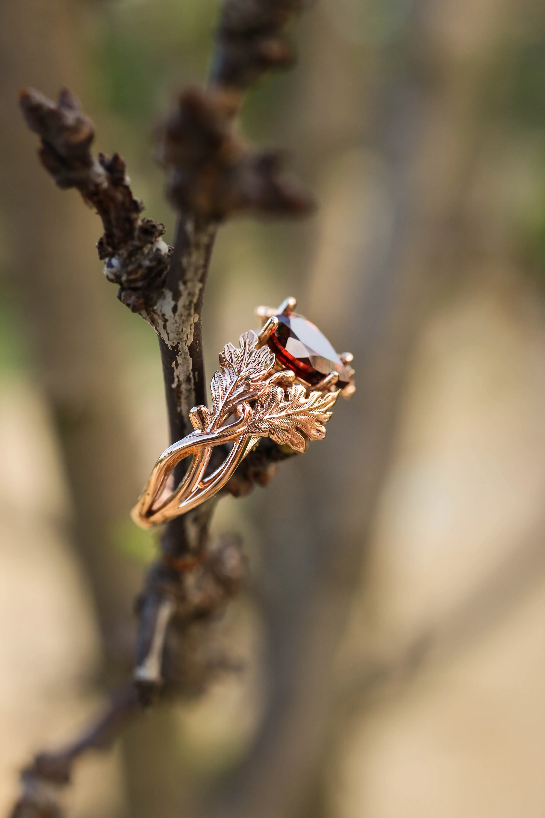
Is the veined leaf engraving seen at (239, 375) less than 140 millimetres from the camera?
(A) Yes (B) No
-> A
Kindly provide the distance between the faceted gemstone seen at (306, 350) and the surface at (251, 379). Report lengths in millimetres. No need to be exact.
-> 6 millimetres
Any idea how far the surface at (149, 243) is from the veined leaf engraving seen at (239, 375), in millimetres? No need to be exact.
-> 15 millimetres
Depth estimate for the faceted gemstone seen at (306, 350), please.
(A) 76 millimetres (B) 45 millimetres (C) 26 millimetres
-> A
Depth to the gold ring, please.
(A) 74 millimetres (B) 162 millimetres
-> A
